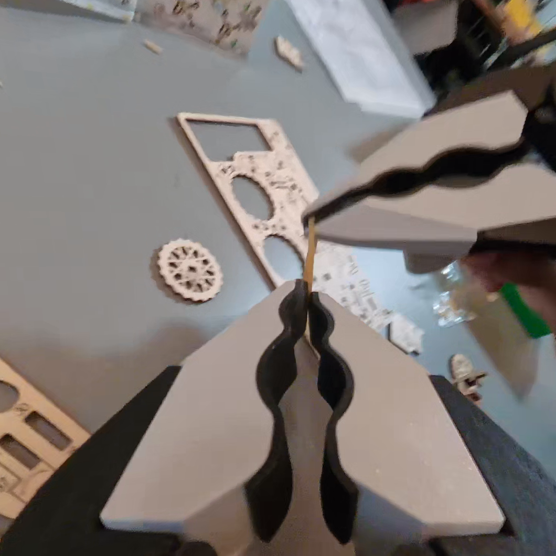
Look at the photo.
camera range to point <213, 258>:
21.7 cm
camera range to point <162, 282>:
19.5 cm
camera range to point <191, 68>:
28.9 cm
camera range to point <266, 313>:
11.5 cm
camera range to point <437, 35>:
292.4 cm
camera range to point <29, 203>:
17.5 cm
